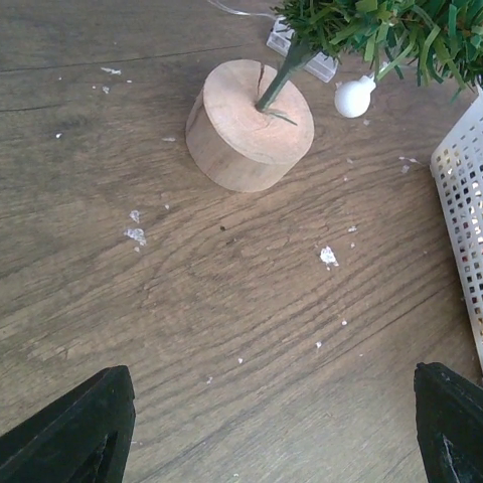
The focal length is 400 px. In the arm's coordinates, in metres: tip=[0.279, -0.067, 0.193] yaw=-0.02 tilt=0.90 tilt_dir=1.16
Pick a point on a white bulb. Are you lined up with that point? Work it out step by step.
White bulb: at (352, 96)
Where the gripper would land if lowered vertically: (150, 396)
Error right in the image ≈ 0.048 m
Error up in the image ≈ 0.119 m
Image right, in the arm's axes = (cos(yaw), sin(yaw)) = (cos(-0.02), sin(-0.02)) = (1.000, -0.020)
Image up, in the arm's axes = (-sin(yaw), cos(yaw)) = (0.020, 1.000)
Move = error right * image right + error up * image up = 0.048 * (1.000, -0.020) + 0.119 * (0.020, 1.000) = (0.050, 0.118) m
New position = tip + move = (0.279, -0.067) + (0.050, 0.118) = (0.329, 0.051) m
Distance to move = sqrt(0.050^2 + 0.118^2) = 0.128 m
Lined up (within 0.02 m)? 0.128 >= 0.02, so no
